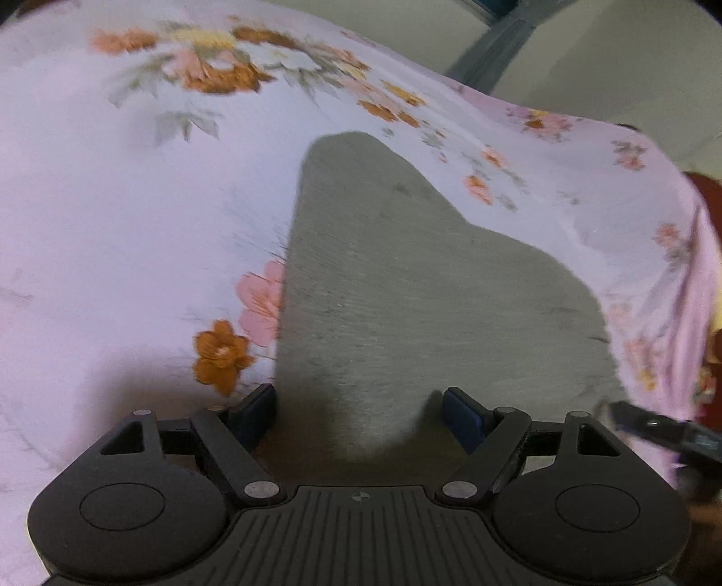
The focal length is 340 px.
**Question:** Could you tell me how far apart pixel (516, 48) and the pink floral bed sheet located at (113, 225) really are?
**Answer:** 209.9 centimeters.

**Question:** Distance of pixel (88, 300) relative to pixel (150, 455)?
**Answer:** 9.8 centimeters.

**Question:** What is the Euclidean distance between pixel (162, 328) and pixel (503, 71)?
**Answer:** 212.4 centimeters.

